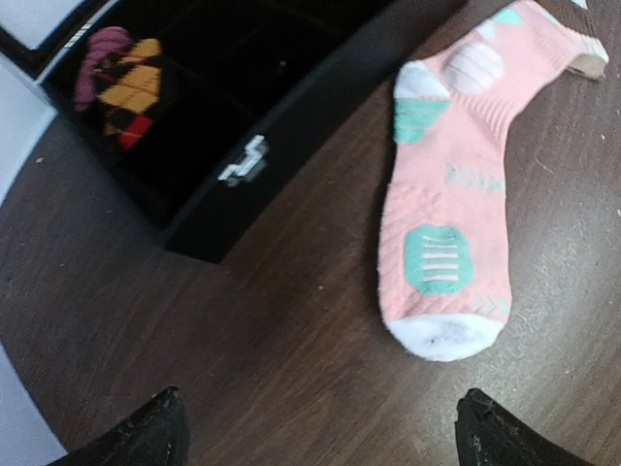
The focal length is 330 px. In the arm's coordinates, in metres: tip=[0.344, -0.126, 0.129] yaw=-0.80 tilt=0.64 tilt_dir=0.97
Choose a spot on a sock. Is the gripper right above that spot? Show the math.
Sock: pixel (444, 288)
Going straight down, the gripper lands at: (347, 357)
Offset right in the picture ~ 0.062 m
Offset up in the picture ~ 0.043 m
Picture right, in the arm's axes = (cos(yaw), sin(yaw)) = (cos(-0.80), sin(-0.80)) = (0.697, -0.717)
Picture up, in the arm's axes = (-sin(yaw), cos(yaw)) = (0.717, 0.697)
Move = offset right * picture right + offset up * picture up = 0.062 * (0.697, -0.717) + 0.043 * (0.717, 0.697) = (0.074, -0.014) m
Goal = tip + move = (0.344, -0.126) + (0.074, -0.014) = (0.418, -0.140) m
Distance to move = sqrt(0.074**2 + (-0.014)**2) = 0.075 m
Lined up (within 0.02 m)? 0.075 >= 0.02, so no
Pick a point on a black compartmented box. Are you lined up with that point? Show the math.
Black compartmented box: pixel (268, 75)
Going straight down, the gripper lands at: (347, 357)
Offset right in the picture ~ -0.059 m
Offset up in the picture ~ 0.213 m
Picture right, in the arm's axes = (cos(yaw), sin(yaw)) = (cos(-0.80), sin(-0.80)) = (0.697, -0.717)
Picture up, in the arm's axes = (-sin(yaw), cos(yaw)) = (0.717, 0.697)
Move = offset right * picture right + offset up * picture up = -0.059 * (0.697, -0.717) + 0.213 * (0.717, 0.697) = (0.112, 0.191) m
Goal = tip + move = (0.344, -0.126) + (0.112, 0.191) = (0.456, 0.065) m
Distance to move = sqrt(0.112**2 + 0.191**2) = 0.221 m
Lined up (within 0.02 m)? 0.221 >= 0.02, so no
